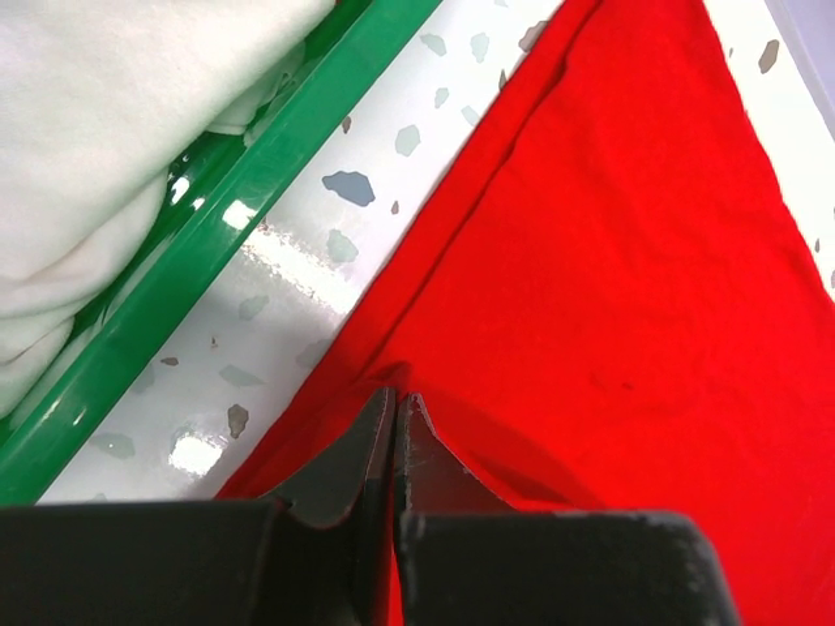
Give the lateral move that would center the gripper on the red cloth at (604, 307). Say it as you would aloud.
Right ten centimetres
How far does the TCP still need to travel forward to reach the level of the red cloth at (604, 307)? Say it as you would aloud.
Nine centimetres
